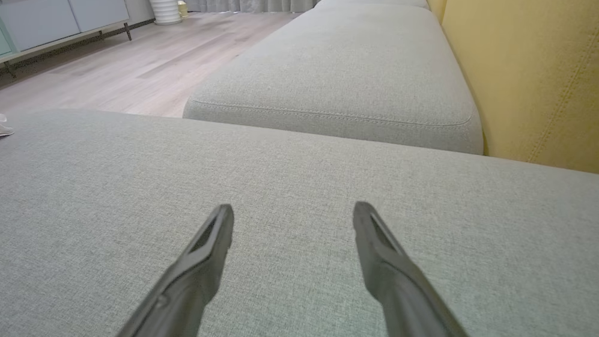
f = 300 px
**Question:** So how much further back is the low sideboard at pixel (23, 15) than pixel (217, 85), then?
**Answer:** About 116.5 cm.

